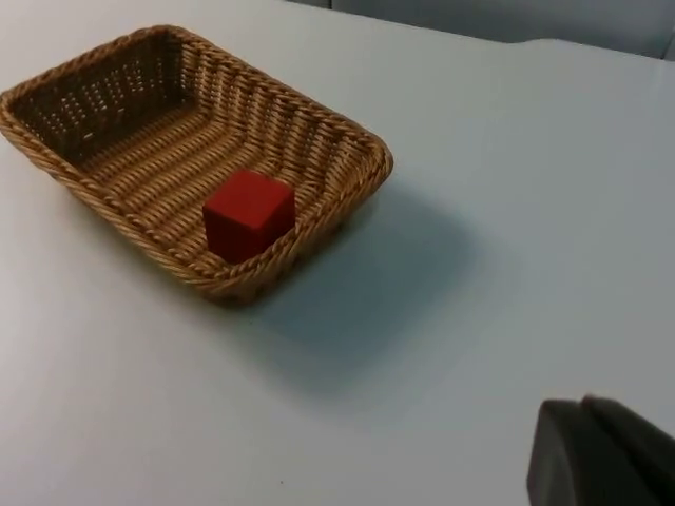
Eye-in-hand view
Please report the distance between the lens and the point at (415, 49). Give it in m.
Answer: 0.722
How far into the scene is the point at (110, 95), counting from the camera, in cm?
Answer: 58.3
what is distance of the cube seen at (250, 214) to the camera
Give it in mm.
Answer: 457
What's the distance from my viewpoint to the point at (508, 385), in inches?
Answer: 17.3
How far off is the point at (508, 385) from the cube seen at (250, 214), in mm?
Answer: 215
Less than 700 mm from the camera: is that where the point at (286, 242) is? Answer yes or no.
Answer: yes
